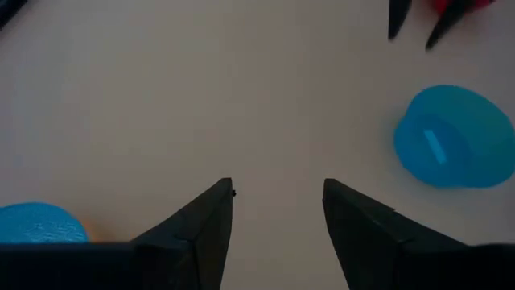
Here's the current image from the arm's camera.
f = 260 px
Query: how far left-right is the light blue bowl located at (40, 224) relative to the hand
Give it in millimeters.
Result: 197 mm left
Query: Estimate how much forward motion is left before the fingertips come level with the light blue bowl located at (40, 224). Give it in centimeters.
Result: 8.7 cm
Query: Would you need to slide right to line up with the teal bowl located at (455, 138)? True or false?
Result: true
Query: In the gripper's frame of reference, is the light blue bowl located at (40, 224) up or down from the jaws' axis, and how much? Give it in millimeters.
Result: 81 mm down
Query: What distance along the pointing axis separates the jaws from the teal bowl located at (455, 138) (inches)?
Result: 8.7 in
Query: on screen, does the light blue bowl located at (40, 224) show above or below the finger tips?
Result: below
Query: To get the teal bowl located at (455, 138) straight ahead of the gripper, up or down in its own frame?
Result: down
